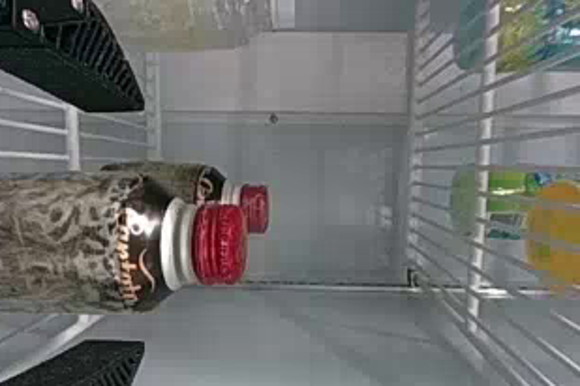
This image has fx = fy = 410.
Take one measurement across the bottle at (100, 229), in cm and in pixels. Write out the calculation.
Actual span ≈ 6.1 cm
Opposite edges: (100, 175), (100, 313)
Span in the image = 313 − 175 = 138 px
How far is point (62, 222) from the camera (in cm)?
16.2
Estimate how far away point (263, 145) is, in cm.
45.8
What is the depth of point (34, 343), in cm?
25.6
